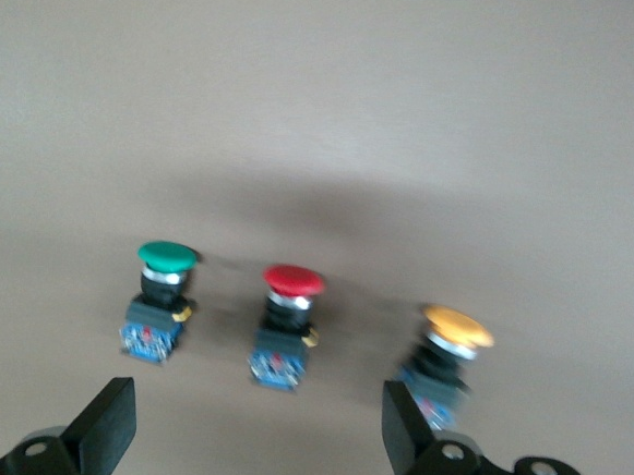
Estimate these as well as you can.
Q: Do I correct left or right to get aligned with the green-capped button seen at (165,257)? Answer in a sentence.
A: With the gripper as reference, the green-capped button seen at (165,257) sits to the left.
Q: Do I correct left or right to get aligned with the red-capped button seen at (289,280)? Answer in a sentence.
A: With the gripper as reference, the red-capped button seen at (289,280) sits to the right.
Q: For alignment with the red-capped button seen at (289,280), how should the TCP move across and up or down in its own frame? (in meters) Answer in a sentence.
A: To center the red-capped button seen at (289,280) on the tool axis, the gripper moves 0.011 m right and 0.020 m up.
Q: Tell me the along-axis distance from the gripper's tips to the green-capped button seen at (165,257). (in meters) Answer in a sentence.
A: The approach depth from the fingertips to the green-capped button seen at (165,257) is about 0.119 m.
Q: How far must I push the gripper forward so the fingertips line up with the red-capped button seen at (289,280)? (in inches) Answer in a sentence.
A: The forward distance from the fingertips along the gripper's pointing direction to the red-capped button seen at (289,280) is 4.3 in.
